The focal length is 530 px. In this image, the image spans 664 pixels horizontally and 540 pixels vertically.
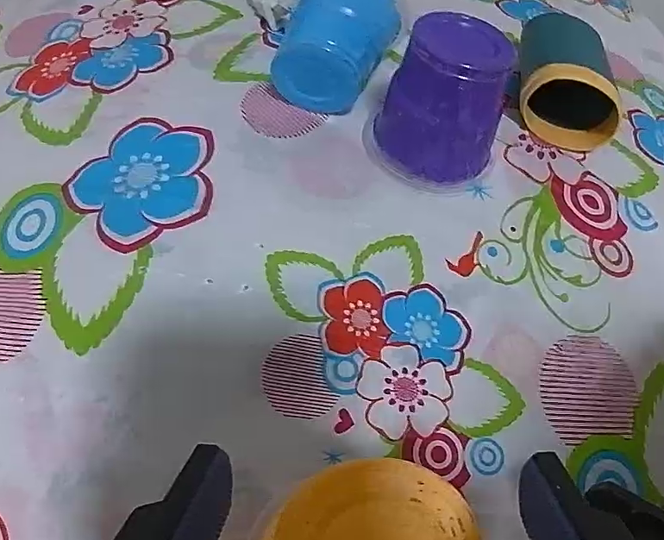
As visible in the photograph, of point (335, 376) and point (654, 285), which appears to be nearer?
point (335, 376)

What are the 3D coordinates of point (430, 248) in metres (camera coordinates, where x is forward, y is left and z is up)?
(0.264, -0.049, 0.011)

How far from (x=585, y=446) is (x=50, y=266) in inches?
10.67

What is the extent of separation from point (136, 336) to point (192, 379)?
0.112 feet

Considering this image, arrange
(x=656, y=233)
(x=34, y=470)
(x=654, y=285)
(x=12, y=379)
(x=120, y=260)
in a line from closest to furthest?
(x=34, y=470)
(x=12, y=379)
(x=120, y=260)
(x=654, y=285)
(x=656, y=233)

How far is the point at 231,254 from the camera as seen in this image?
0.826 ft

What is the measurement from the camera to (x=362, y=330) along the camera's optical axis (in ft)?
0.772

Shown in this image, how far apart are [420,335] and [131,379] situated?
5.11 inches

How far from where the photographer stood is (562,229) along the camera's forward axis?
0.281 metres

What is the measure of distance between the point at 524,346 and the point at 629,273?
3.59 inches

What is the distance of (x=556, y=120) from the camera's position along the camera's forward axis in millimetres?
334

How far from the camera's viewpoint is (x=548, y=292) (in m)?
0.256

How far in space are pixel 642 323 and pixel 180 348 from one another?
0.774 ft

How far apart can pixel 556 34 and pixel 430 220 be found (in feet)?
0.576

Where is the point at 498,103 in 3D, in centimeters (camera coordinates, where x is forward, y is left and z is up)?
(25.0, -8.2, 8.5)

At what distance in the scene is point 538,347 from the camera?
238 mm

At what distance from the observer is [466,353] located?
0.764 ft

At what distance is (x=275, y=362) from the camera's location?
0.223 metres

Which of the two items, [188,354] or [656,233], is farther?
[656,233]

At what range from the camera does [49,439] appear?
19.4cm

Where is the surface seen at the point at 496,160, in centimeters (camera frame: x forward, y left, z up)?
(30.6, -9.8, 6.8)

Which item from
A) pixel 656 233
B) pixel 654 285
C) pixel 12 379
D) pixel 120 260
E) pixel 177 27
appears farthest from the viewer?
pixel 177 27

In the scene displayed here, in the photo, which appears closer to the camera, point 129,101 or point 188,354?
point 188,354
